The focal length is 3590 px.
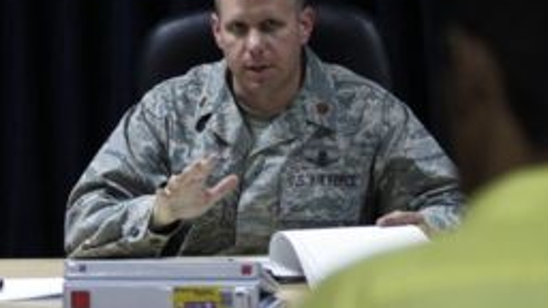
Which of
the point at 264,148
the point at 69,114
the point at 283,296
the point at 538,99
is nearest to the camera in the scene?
the point at 538,99

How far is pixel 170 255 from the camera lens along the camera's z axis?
684 cm

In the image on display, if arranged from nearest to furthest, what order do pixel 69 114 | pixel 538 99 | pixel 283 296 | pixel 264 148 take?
pixel 538 99 < pixel 283 296 < pixel 264 148 < pixel 69 114

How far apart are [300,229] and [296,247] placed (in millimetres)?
719

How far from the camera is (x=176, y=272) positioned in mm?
5393

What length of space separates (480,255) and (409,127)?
15.9 feet

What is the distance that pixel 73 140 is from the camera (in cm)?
896

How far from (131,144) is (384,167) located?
493 millimetres

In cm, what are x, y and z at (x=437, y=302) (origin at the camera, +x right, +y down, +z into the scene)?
(10, 9, 212)

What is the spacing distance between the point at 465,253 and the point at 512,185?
5cm

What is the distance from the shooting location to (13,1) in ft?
29.1

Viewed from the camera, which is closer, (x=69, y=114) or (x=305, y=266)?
(x=305, y=266)

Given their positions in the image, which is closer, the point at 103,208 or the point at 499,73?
the point at 499,73

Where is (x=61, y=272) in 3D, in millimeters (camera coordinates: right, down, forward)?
(-382, 213, 6445)

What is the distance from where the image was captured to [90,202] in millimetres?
6705

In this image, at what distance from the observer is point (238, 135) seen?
694 cm

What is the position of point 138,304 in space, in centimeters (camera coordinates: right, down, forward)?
(-20, 23, 538)

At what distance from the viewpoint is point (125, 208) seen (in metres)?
6.58

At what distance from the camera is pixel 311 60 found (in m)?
7.02

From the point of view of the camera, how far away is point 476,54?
7.03 feet

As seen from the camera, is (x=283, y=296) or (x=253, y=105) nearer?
(x=283, y=296)

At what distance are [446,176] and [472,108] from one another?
4746 mm

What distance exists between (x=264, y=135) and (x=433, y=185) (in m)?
0.34
